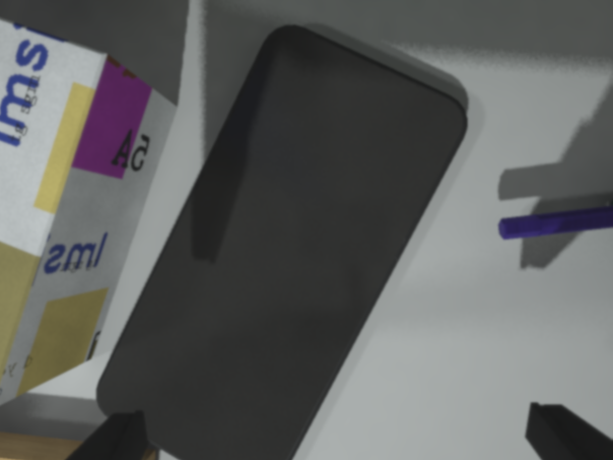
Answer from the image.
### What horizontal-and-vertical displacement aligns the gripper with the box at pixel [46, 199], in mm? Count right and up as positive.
-72, 53

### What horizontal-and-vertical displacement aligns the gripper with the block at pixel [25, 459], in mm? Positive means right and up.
-99, -38

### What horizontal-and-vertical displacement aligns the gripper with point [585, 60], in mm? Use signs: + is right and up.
81, 88

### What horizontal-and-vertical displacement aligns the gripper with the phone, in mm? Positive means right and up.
-14, 29

